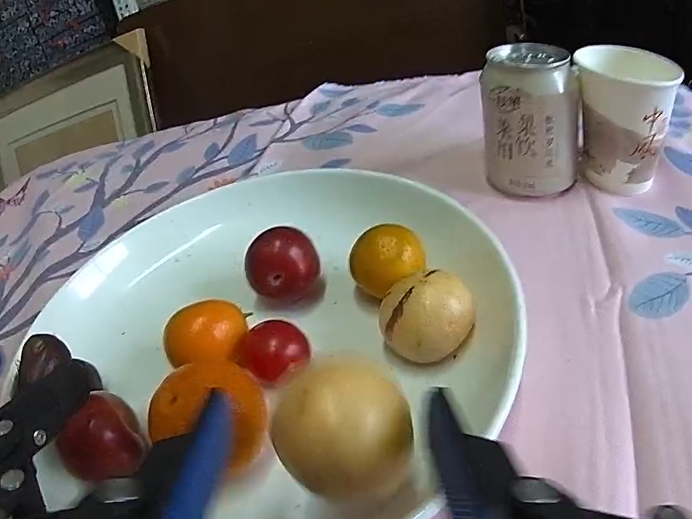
**Question:** How much jaw opening does the tan round fruit near 427,311 require?
**Answer:** Approximately 4.0 cm.

**Question:** When you look at this picture and think about how far things are from the camera, which would you say is nearer, the tan round fruit near 427,311 or the drink can?
**Answer:** The tan round fruit.

